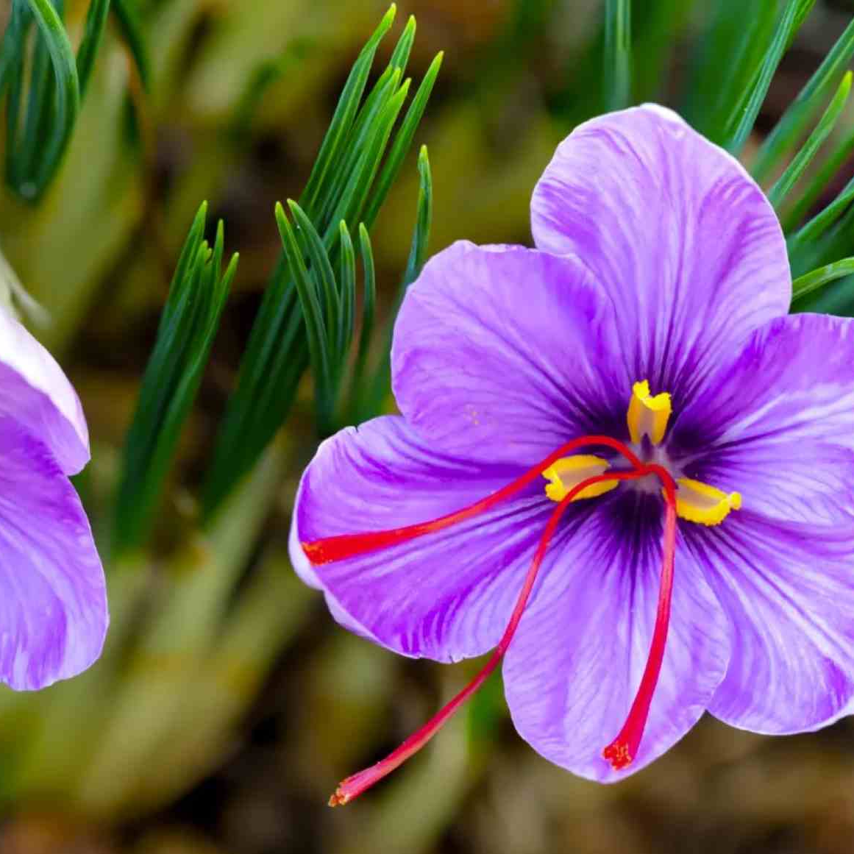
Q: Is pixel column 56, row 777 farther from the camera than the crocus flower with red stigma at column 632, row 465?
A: yes
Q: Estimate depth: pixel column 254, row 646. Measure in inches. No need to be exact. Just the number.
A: 8
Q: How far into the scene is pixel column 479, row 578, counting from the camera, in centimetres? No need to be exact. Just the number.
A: 15
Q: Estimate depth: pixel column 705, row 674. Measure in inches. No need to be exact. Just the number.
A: 6
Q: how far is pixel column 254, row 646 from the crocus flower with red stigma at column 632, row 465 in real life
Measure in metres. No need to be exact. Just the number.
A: 0.06
